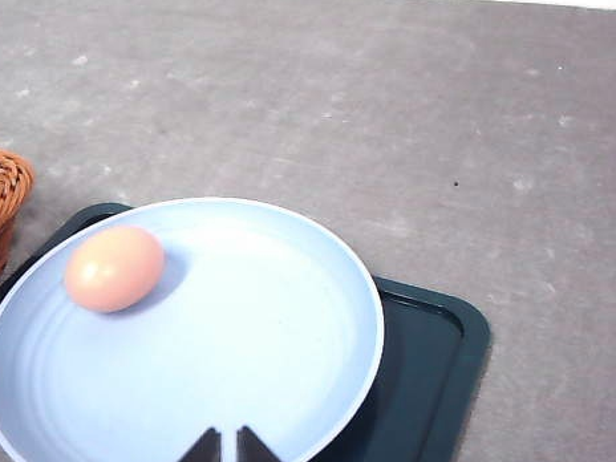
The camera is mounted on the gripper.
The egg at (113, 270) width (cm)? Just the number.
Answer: 5.5
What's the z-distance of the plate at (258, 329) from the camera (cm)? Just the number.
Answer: 31.8
